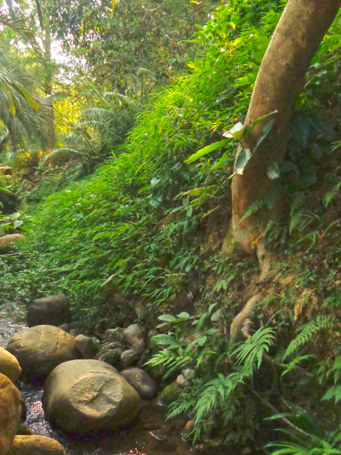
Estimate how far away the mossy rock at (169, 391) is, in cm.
425.8
